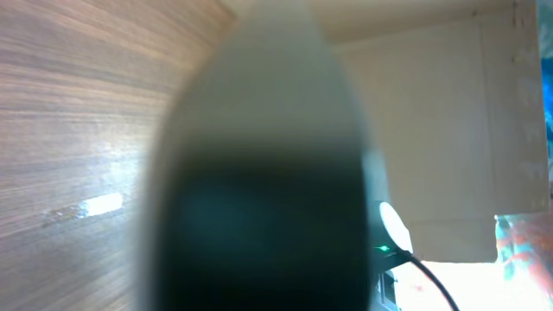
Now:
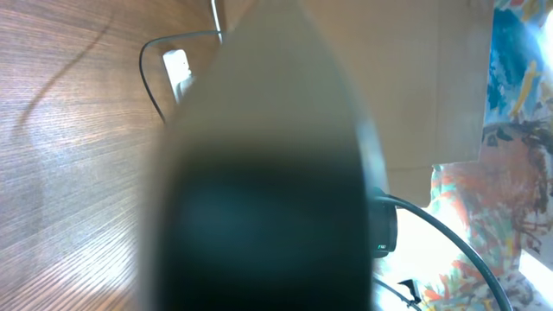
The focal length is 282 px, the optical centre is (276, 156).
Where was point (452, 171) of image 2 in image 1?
[525, 229]
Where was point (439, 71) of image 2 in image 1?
[490, 121]
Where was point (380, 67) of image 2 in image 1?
[429, 120]
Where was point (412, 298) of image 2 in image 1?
out of view
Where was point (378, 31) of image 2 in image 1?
[425, 87]
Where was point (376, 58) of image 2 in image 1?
[424, 111]
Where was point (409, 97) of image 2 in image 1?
[462, 147]
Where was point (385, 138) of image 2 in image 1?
[439, 187]
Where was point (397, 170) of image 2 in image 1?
[455, 221]
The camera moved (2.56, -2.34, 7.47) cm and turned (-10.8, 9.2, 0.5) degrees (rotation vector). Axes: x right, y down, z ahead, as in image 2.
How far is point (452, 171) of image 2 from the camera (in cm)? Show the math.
Same point in image 1: (525, 229)
Lens distortion: small
Without the rotation = (525, 229) rotated by (10.8, -9.2, -0.5) degrees = (449, 168)
Disparity in x = 449 - 452 = -3 px, too small to triangulate
Estimated depth ≈ 237.1 cm
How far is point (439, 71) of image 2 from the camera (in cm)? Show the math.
Same point in image 1: (490, 121)
Lens distortion: small
Without the rotation = (490, 121) rotated by (10.8, -9.2, -0.5) degrees = (432, 70)
Disparity in x = 432 - 439 = -7 px, too small to triangulate
Estimated depth ≈ 83.5 cm
